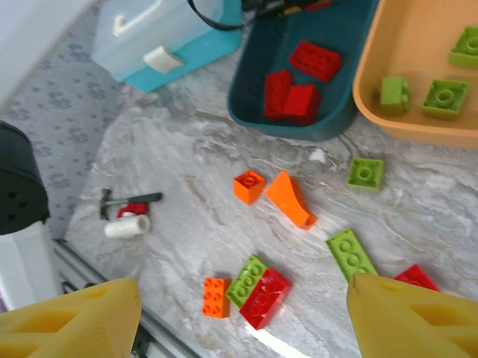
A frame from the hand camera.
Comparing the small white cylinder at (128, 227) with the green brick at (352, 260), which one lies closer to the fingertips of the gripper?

The green brick

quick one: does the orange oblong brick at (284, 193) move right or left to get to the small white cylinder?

Left

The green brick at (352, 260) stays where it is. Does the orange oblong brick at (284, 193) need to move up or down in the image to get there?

Down

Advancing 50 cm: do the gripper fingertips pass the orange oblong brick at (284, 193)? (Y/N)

Y

